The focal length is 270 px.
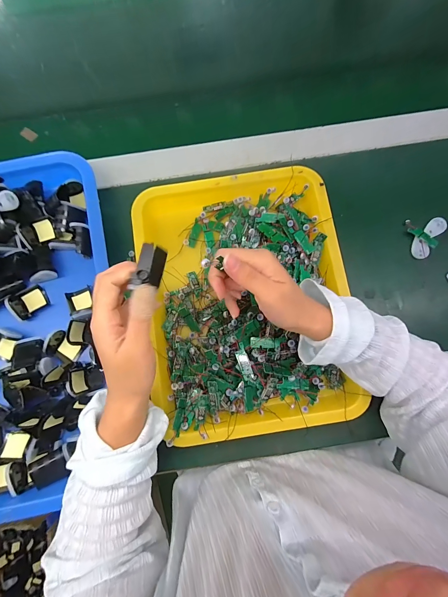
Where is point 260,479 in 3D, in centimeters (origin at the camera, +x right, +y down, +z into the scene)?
(4.0, 19.5, 28.7)

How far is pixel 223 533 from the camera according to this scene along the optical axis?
0.24 meters

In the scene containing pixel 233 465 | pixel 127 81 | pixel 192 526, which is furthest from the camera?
pixel 127 81

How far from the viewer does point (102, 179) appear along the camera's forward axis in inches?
15.72

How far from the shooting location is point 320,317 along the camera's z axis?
9.65 inches

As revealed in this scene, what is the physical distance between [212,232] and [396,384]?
0.29m

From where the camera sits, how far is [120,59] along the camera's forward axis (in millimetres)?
442

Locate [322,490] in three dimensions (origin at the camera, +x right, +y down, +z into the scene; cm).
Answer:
(9.7, 18.9, 26.2)

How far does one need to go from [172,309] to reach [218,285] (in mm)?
138

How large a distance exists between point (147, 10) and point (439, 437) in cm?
72.1

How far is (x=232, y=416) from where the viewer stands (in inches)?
12.64

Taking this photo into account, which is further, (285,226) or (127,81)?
(127,81)

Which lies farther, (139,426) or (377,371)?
(377,371)

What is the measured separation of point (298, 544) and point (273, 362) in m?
0.16

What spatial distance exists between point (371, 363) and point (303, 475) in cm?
14.4

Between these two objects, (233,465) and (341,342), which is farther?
(233,465)

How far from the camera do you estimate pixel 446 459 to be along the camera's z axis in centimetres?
23.4

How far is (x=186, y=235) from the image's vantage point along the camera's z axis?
1.242 feet

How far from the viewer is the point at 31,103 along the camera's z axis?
435 mm

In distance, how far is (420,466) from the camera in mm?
256

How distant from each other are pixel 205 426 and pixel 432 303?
0.34 m

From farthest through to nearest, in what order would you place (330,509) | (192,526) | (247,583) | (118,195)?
(118,195), (192,526), (330,509), (247,583)

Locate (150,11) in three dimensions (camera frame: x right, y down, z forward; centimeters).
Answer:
(-12.4, -48.2, 44.7)
